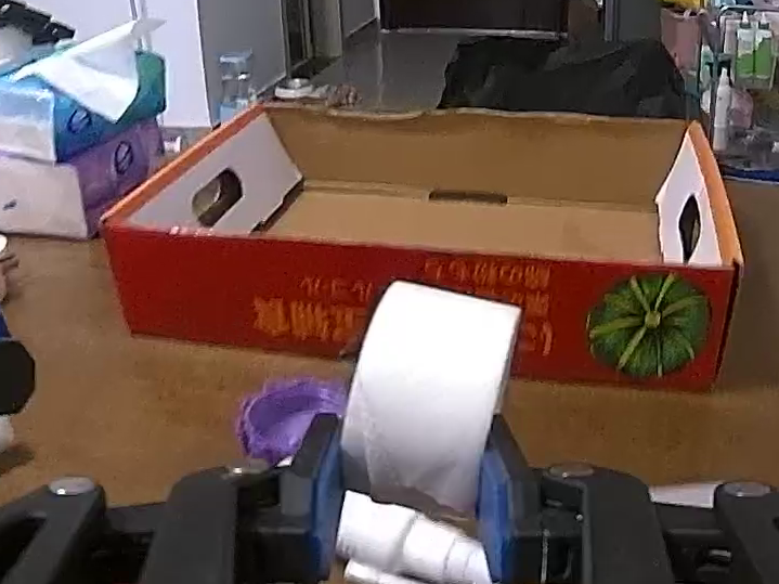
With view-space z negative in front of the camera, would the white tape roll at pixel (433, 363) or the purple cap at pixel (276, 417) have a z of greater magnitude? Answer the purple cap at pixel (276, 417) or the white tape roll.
The purple cap
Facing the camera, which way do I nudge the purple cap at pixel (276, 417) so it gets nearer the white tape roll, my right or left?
Left
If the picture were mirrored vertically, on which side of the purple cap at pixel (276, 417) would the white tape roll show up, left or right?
Right
